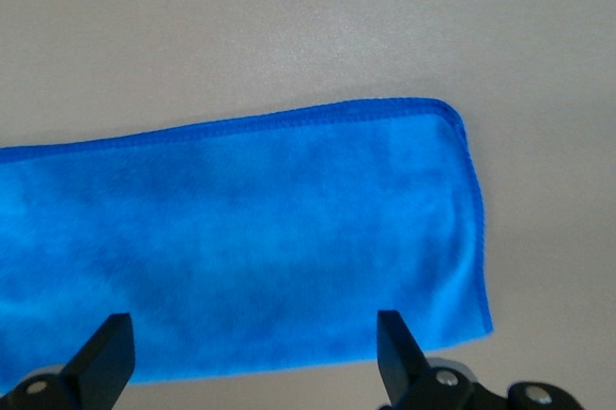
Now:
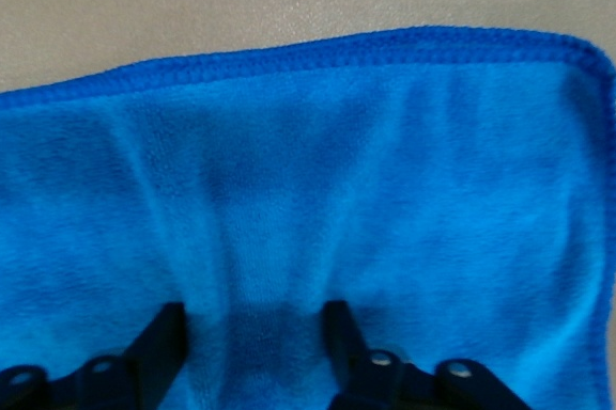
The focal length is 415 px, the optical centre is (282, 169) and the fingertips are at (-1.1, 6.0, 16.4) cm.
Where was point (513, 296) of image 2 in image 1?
[428, 255]
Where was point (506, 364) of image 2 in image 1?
[425, 298]
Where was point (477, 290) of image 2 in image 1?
[407, 253]
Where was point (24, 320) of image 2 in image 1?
[95, 278]
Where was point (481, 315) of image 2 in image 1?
[410, 268]
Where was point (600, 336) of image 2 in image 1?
[480, 274]
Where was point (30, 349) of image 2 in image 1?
[97, 296]
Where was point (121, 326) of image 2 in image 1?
[151, 284]
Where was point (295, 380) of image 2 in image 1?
[285, 313]
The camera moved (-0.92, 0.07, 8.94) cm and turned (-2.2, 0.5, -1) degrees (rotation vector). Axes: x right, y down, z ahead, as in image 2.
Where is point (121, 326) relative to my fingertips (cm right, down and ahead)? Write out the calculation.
Match in image 1: (151, 284)
Lens distortion: small
With the camera's turn undone = (151, 284) rotated by (2.2, -0.5, 1) degrees = (146, 265)
Shift in y = 265 - 326 = -61 px
Pixels from centre = 265 - 169 = 96 px
Depth = (focal length × move down - pixels from centre × move ahead) / shift = (415 × 0.07 - 96 × 8.94) / (-61) = (29.05 - 858.24) / (-61) = -829.19 / (-61) = 13.6 cm
Right of the camera = (x - centre x) × depth / focal length = (121 - 282) × 13.6 / 415 = -5.3 cm
Down from the camera = (y - centre y) × depth / focal length = (326 - 169) × 13.6 / 415 = 5.1 cm
Offset = (right, down, depth) - fingertips = (-5.3, 5.1, 13.6) - (-1.1, 6.0, 16.4) = (-4.2, -0.9, -2.8) cm
Between the fingers? maybe
